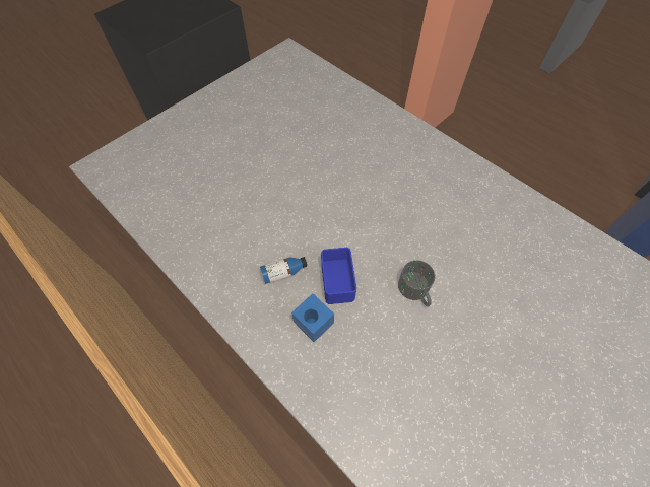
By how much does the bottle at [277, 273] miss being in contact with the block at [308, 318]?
~10 centimeters
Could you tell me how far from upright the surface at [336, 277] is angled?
~90 deg
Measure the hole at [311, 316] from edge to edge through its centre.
~4 centimeters
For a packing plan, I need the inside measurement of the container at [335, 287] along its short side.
~8 centimeters
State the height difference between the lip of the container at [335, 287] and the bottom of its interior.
~7 centimeters
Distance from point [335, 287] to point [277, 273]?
~17 centimeters
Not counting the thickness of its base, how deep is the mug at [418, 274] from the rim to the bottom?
~7 centimeters
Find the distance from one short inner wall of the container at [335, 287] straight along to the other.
~13 centimeters
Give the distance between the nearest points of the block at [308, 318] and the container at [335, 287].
~3 centimeters
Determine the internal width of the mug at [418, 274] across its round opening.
~9 centimeters
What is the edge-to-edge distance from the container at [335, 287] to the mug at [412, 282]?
~13 centimeters
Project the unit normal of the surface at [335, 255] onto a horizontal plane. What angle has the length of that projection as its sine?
~89 deg
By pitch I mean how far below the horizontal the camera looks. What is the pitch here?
~60 deg
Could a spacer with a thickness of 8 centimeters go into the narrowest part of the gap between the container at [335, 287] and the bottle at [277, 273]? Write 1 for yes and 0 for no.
0
